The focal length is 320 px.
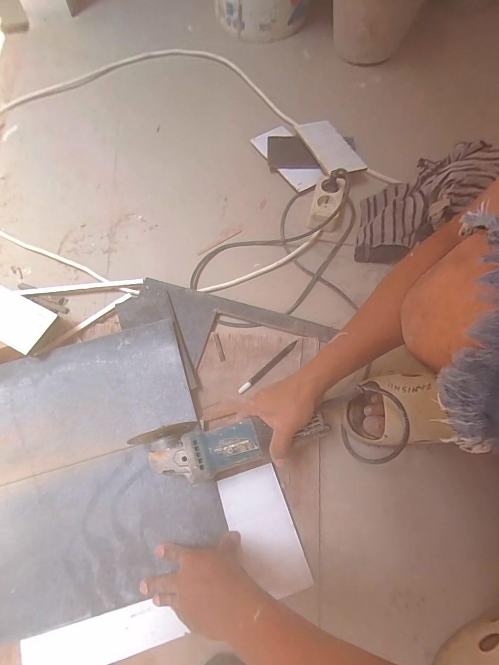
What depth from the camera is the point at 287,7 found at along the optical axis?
98.6 cm

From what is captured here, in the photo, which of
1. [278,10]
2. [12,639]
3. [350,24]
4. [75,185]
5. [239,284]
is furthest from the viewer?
[278,10]

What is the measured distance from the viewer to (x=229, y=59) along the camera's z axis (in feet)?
2.884

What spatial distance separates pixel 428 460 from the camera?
1.646 feet

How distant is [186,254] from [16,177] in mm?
436

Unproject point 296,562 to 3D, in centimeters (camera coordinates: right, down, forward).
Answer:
(6.3, 32.1, 41.6)

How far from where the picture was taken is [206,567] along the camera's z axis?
329mm

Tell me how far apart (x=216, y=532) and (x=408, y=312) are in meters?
0.378

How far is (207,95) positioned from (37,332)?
0.769 meters

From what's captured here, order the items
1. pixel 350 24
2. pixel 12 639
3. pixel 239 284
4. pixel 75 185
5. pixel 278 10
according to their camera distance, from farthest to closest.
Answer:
1. pixel 278 10
2. pixel 350 24
3. pixel 75 185
4. pixel 239 284
5. pixel 12 639

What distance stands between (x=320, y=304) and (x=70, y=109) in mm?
775

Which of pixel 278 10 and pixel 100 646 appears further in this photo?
pixel 278 10

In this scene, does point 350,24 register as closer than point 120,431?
No

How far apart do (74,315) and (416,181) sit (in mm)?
738

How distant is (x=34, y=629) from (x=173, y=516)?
8.84 inches

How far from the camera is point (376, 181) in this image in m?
0.752

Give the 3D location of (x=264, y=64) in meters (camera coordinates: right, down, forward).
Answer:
(0.034, -0.768, 1.009)

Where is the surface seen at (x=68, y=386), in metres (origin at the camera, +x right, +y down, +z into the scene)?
(-0.295, 0.090, 0.483)

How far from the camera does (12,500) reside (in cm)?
40.8

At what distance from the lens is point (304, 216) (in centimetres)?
71.7

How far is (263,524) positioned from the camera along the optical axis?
0.437 metres

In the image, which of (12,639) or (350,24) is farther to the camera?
(350,24)

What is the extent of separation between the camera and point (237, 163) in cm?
78.9
